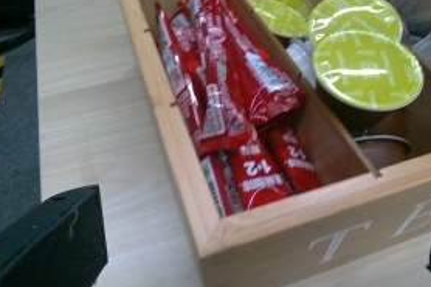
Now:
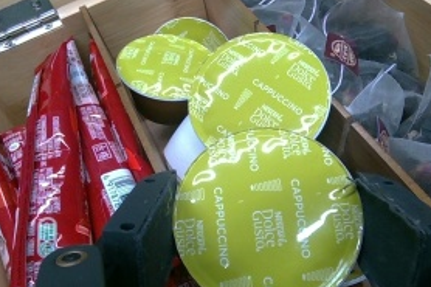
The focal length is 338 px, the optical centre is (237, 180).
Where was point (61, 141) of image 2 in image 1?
[222, 29]
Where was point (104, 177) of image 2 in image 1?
[247, 56]
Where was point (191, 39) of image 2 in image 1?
[289, 6]
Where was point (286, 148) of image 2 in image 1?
[382, 41]
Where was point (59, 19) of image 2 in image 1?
out of view
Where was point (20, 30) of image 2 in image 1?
out of view
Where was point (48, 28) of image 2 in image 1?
out of view
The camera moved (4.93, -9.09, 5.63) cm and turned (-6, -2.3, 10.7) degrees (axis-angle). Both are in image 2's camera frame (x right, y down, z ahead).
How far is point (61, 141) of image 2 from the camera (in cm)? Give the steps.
Match in image 1: (222, 29)
Lens distortion: small
With the camera's turn undone = (222, 29) rotated by (6, 2.3, -10.7) degrees = (202, -10)
Shift in y = -10 - 141 = -151 px
Pixels from centre = -10 - 180 = -190 px
Depth = (focal length × move down - pixels from centre × move ahead) / shift = (338 × (-9.09) - (-190) × 5.63) / (-151) = (-3072.42 - (-1069.7)) / (-151) = -2002.72 / (-151) = 13.3 cm
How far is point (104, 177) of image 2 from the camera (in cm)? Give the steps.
Match in image 1: (247, 56)
Lens distortion: small
With the camera's turn undone = (247, 56) rotated by (6, 2.3, -10.7) degrees = (234, 13)
Shift in y = 13 - 177 = -164 px
Pixels from centre = 13 - 180 = -167 px
Depth = (focal length × move down - pixels from centre × move ahead) / shift = (338 × (-9.09) - (-167) × 5.63) / (-164) = (-3072.42 - (-940.21)) / (-164) = -2132.21 / (-164) = 13.0 cm
